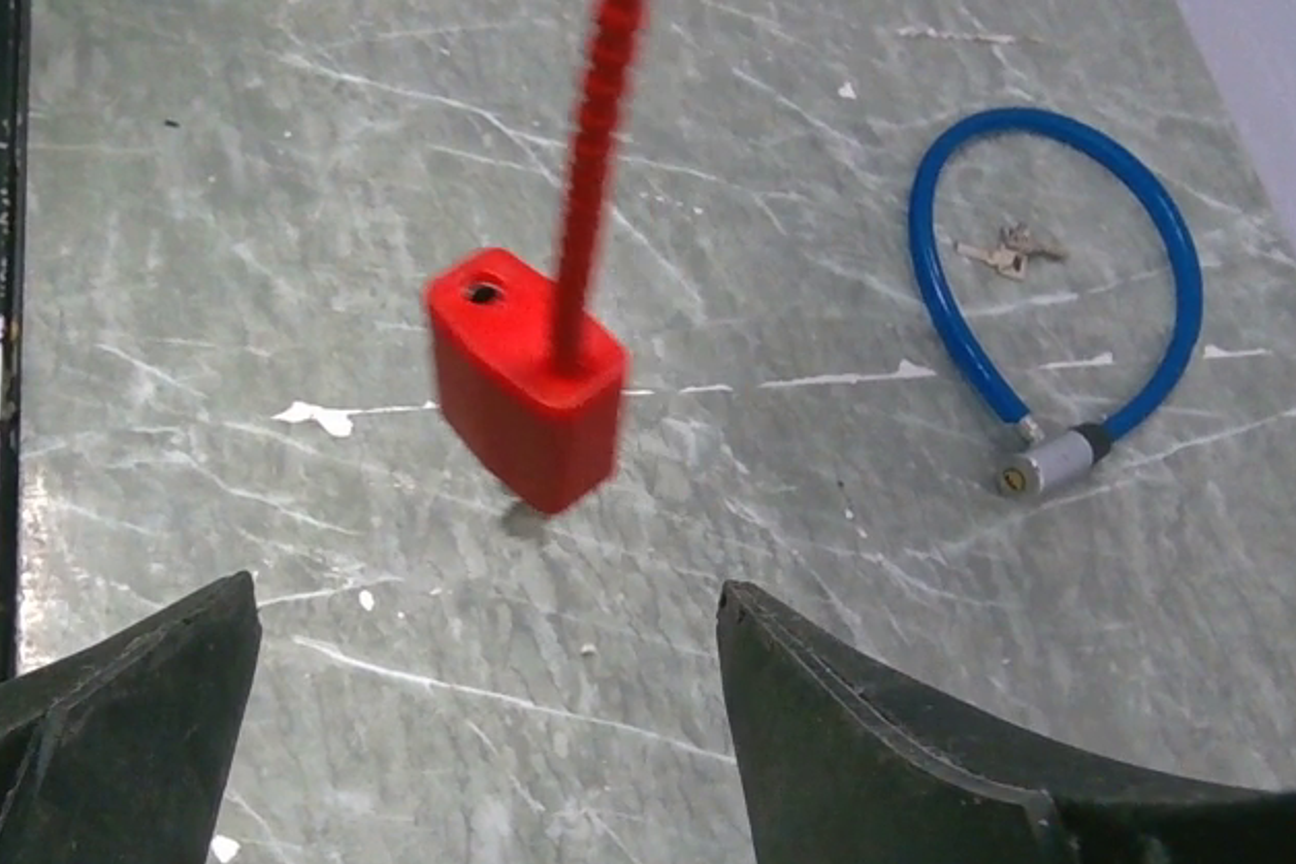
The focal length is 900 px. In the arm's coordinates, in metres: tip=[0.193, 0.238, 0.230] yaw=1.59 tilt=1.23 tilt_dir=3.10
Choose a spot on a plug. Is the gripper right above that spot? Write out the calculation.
Plug: at (529, 403)
Where the gripper would land: (408, 729)
Offset right in the picture ≈ 0.001 m
Offset up in the picture ≈ 0.023 m
Picture right, in the arm's axes = (cos(yaw), sin(yaw)) = (cos(1.59), sin(1.59)) = (-0.019, 1.000)
Picture up, in the arm's axes = (-sin(yaw), cos(yaw)) = (-1.000, -0.019)
Move = offset right × picture right + offset up × picture up = 0.001 × (-0.019, 1.000) + 0.023 × (-1.000, -0.019) = (-0.023, 0.001) m
New position = tip + move = (0.193, 0.238) + (-0.023, 0.001) = (0.170, 0.239) m
Length of the move = √((-0.023)² + 0.001²) = 0.023 m
Lined up (within 0.02 m)? 0.023 ≥ 0.02, so no
